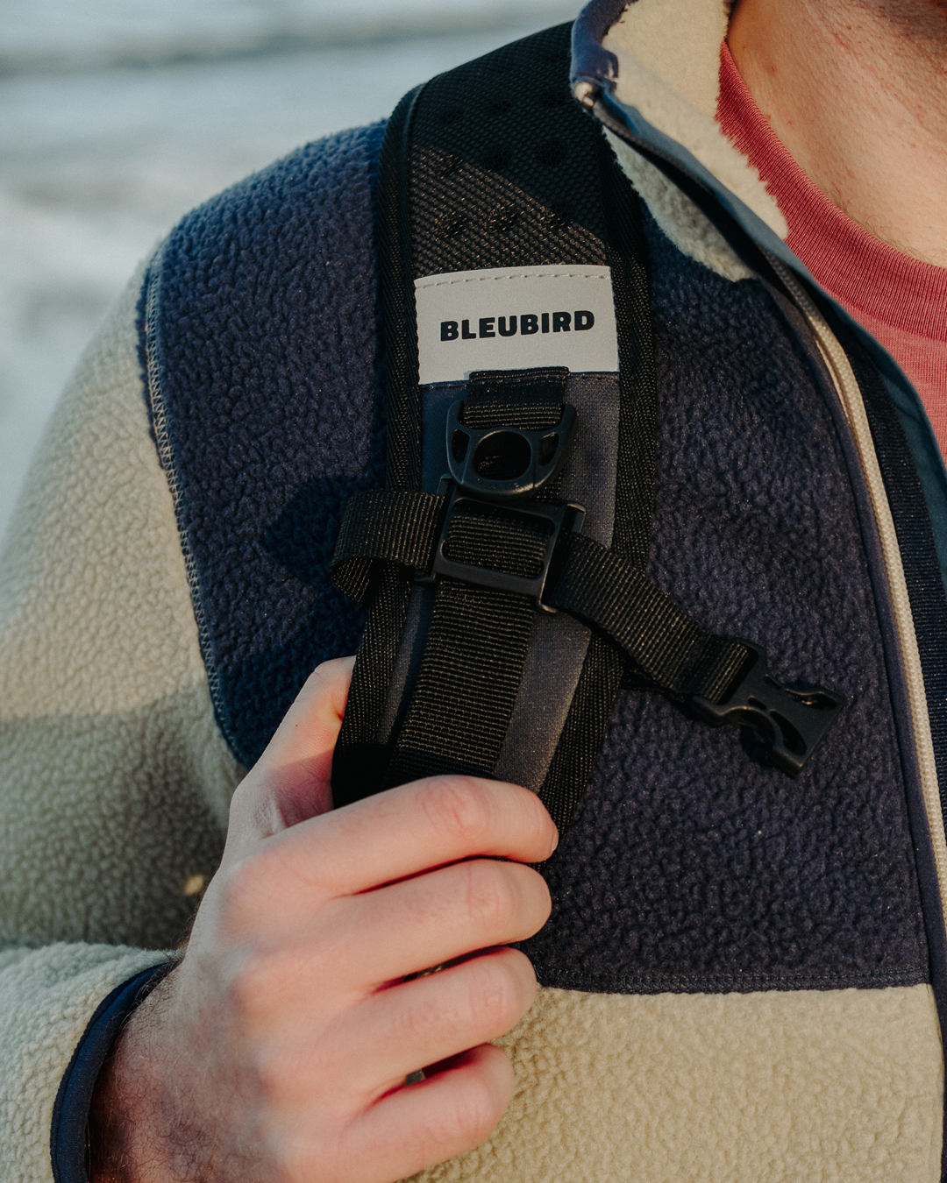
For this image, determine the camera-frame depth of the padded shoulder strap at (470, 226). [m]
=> 0.35
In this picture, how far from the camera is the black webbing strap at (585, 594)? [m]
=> 0.31
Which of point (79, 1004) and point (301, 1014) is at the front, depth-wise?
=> point (301, 1014)
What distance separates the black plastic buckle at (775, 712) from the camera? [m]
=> 0.31
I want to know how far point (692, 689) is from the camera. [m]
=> 0.31
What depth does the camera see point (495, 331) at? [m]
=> 0.34
